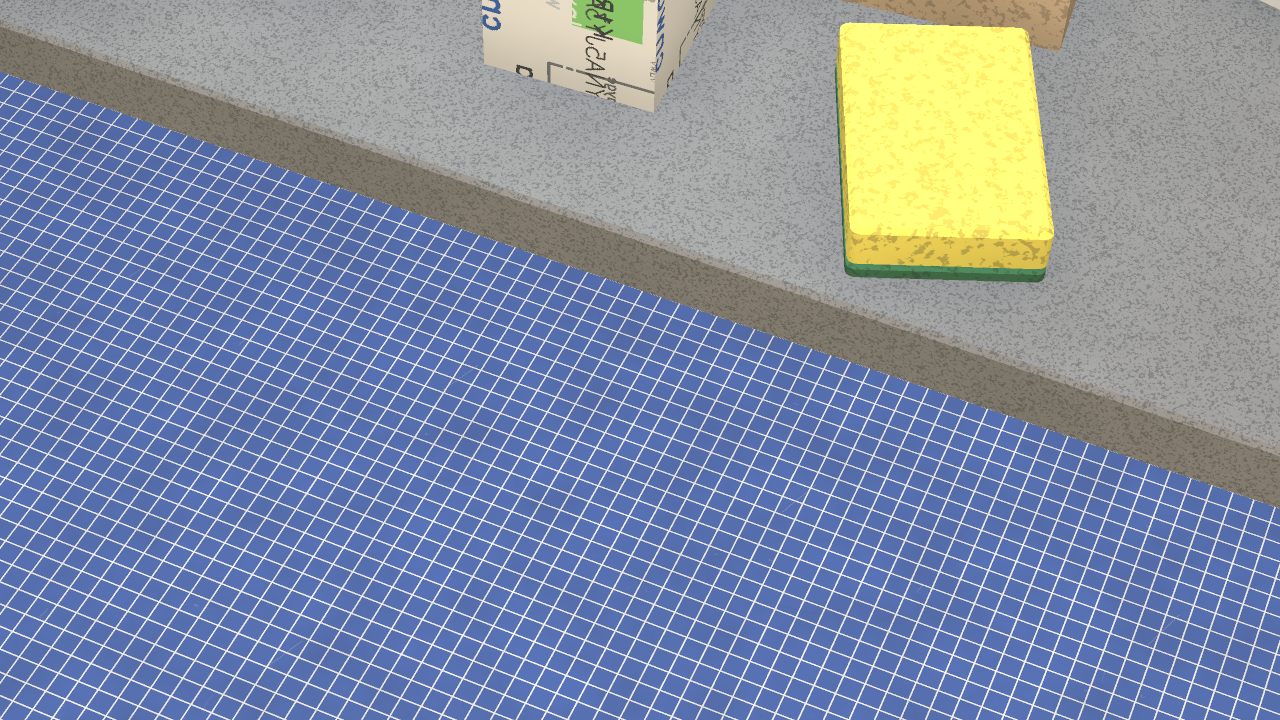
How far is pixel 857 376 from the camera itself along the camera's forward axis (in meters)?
1.969

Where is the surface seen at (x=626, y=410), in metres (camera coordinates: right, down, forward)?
(-0.011, 0.041, 1.940)

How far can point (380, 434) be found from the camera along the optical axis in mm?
1918

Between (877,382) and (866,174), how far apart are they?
113.4cm

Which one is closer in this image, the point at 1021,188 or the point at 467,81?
the point at 1021,188

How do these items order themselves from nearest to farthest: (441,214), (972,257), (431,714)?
(972,257), (441,214), (431,714)

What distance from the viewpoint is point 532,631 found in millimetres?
1798

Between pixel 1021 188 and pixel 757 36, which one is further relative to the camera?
pixel 757 36

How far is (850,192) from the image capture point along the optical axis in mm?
837

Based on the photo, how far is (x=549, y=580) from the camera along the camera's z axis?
6.000 feet

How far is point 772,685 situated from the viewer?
1772 mm

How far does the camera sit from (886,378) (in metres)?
1.969

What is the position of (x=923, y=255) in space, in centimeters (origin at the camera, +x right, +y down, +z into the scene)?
(10.0, -3.7, 83.2)

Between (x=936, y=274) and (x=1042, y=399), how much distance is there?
2.29 inches

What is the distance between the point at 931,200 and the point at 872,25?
93 mm

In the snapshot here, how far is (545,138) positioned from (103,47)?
6.99 inches

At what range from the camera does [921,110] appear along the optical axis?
86.3 centimetres
